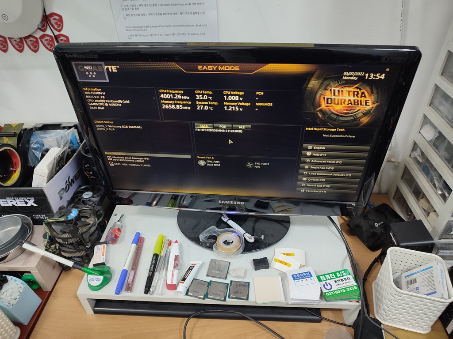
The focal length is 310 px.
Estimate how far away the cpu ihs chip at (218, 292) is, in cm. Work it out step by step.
Edges: (207, 289), (227, 292)
Real size ≈ 3.8 cm
Apparent size = √((227 - 207)² + (292 - 289)²) = 20 px
Distance from the camera = focal length · real size / apparent size = 310 · 3.8 / 20 = 58.9 cm
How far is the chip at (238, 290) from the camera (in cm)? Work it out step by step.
Edges: (228, 290), (249, 290)
Real size ≈ 3.9 cm
Apparent size = 249 - 228 = 21 px
Distance from the camera = focal length · real size / apparent size = 310 · 3.9 / 21 = 57.6 cm
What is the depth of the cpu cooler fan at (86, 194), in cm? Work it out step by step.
Edges: (72, 196), (105, 196)
Real size ≈ 9.0 cm
Apparent size = 105 - 72 = 33 px
Distance from the camera = focal length · real size / apparent size = 310 · 9.0 / 33 = 84.5 cm
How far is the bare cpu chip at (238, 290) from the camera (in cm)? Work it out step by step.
Edges: (228, 290), (249, 290)
Real size ≈ 3.9 cm
Apparent size = 249 - 228 = 21 px
Distance from the camera = focal length · real size / apparent size = 310 · 3.9 / 21 = 57.6 cm
